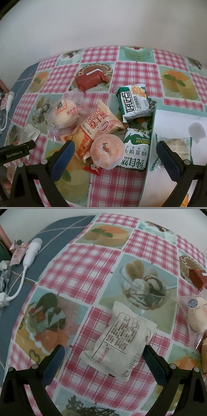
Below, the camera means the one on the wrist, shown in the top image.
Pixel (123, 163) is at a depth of one hundred seventeen millimetres.
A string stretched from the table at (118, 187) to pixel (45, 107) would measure two hundred fifty-seven millimetres.
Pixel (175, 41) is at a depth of two hundred forty-five millimetres.
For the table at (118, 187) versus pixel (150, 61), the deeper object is pixel (150, 61).
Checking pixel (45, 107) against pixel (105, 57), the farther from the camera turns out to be pixel (105, 57).
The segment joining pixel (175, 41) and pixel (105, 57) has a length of two hundred ninety millimetres.
